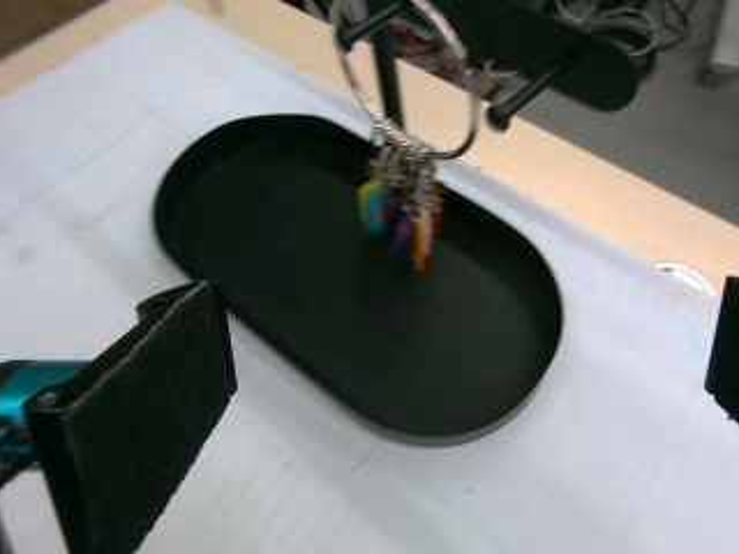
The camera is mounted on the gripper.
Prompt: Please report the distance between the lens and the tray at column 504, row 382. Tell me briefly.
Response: The tray at column 504, row 382 sits 11.6 inches from the camera.

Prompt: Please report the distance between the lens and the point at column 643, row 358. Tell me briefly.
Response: The point at column 643, row 358 sits 11.5 inches from the camera.

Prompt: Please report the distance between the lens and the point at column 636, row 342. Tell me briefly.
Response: The point at column 636, row 342 sits 11.7 inches from the camera.

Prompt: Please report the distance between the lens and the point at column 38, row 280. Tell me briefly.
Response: The point at column 38, row 280 sits 14.7 inches from the camera.

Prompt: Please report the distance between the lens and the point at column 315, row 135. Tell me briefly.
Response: The point at column 315, row 135 sits 15.5 inches from the camera.

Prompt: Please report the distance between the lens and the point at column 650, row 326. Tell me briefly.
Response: The point at column 650, row 326 sits 11.8 inches from the camera.

